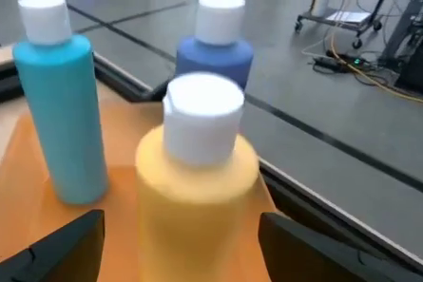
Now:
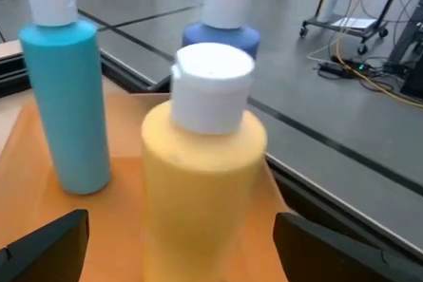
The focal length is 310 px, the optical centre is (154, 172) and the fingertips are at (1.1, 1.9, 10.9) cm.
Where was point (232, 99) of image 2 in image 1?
[222, 132]
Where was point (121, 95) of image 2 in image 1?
[116, 104]
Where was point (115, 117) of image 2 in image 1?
[110, 125]
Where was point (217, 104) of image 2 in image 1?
[207, 138]
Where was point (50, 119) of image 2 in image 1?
[46, 134]
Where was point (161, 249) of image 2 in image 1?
[157, 267]
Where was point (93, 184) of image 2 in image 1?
[91, 194]
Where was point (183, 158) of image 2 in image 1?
[176, 189]
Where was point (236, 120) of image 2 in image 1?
[227, 150]
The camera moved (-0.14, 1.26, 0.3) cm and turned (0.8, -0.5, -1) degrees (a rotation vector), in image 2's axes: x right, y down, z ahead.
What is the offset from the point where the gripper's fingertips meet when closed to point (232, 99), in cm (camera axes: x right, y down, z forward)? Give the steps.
Same point in image 1: (222, 132)
Lens distortion: small
Corrected for the turn = (222, 132) rotated by (-0.8, 0.5, 1) degrees = (225, 138)
Parallax in y = 138 − 99 = 39 px
Pixels from centre = 138 − 172 = -34 px
Depth = (focal length × move down − pixels from centre × move ahead) ÷ parallax = (310 × 1.26 − (-34) × 0.3) ÷ 39 = (390.6 − (-10.2)) ÷ 39 = 400.8 ÷ 39 = 10.3 cm
Right of the camera = (x − centre x) × depth ÷ focal length = (232 − 154) × 10.3 ÷ 310 = 2.6 cm
Down from the camera = (y − centre y) × depth ÷ focal length = (99 − 172) × 10.3 ÷ 310 = -2.4 cm
Offset = (right, down, depth) − fingertips = (2.6, -2.4, 10.3) − (1.1, 1.9, 10.9) = (1.5, -4.3, -0.6) cm
Between the fingers? no
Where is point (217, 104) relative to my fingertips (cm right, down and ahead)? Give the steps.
Same point in image 1: (207, 138)
Lens distortion: small
Corrected for the turn = (207, 138) rotated by (-0.8, 0.5, 1) degrees = (210, 143)
Parallax in y = 143 − 104 = 39 px
Pixels from centre = 143 − 172 = -29 px
Depth = (focal length × move down − pixels from centre × move ahead) ÷ parallax = (310 × 1.26 − (-29) × 0.3) ÷ 39 = (390.6 − (-8.7)) ÷ 39 = 399.3 ÷ 39 = 10.2 cm
Right of the camera = (x − centre x) × depth ÷ focal length = (217 − 154) × 10.2 ÷ 310 = 2.1 cm
Down from the camera = (y − centre y) × depth ÷ focal length = (104 − 172) × 10.2 ÷ 310 = -2.2 cm
Offset = (right, down, depth) − fingertips = (2.1, -2.2, 10.2) − (1.1, 1.9, 10.9) = (1.0, -4.1, -0.7) cm
Between the fingers? no
